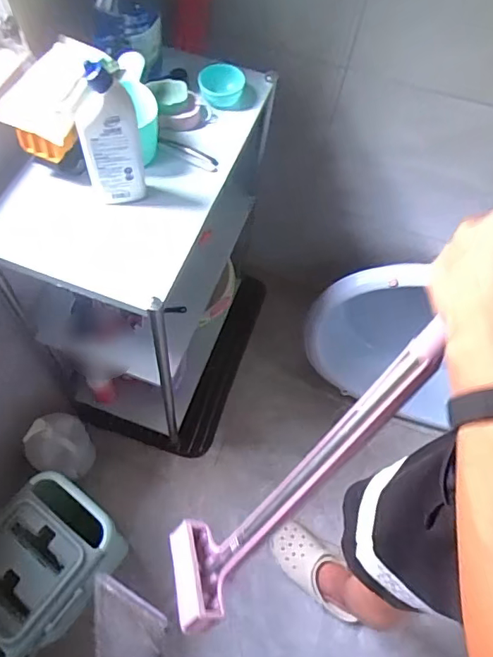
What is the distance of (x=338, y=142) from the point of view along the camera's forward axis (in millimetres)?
1190

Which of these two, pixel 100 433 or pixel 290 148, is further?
pixel 100 433

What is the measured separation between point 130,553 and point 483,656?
1.191 m

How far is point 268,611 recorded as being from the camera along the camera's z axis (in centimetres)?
124.6

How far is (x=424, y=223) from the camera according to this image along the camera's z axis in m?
1.418

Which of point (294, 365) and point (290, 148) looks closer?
point (290, 148)

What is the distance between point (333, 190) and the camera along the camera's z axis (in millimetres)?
1335

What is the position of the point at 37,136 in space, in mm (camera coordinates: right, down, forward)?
(-322, -296, 746)

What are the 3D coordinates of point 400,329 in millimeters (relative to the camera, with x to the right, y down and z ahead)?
(456, 3, 1506)

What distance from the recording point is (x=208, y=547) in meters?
0.637

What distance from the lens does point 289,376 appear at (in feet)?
5.047

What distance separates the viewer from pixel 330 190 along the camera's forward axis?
133.4cm

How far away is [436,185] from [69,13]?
3.041 feet

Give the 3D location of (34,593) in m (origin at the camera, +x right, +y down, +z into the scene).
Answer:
(-0.387, 0.483, 0.874)

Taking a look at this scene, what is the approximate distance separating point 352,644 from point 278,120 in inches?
50.01

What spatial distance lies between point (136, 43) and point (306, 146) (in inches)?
18.64

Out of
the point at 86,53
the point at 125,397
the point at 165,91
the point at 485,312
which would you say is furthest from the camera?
the point at 125,397

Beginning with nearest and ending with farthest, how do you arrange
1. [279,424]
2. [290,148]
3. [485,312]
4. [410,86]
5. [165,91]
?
[485,312] → [165,91] → [410,86] → [290,148] → [279,424]

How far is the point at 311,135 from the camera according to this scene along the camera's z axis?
3.833 ft

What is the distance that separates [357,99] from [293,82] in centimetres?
14.4

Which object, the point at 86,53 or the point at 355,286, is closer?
the point at 86,53

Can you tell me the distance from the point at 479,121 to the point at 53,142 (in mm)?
876

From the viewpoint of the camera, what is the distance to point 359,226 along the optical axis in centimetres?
144.9
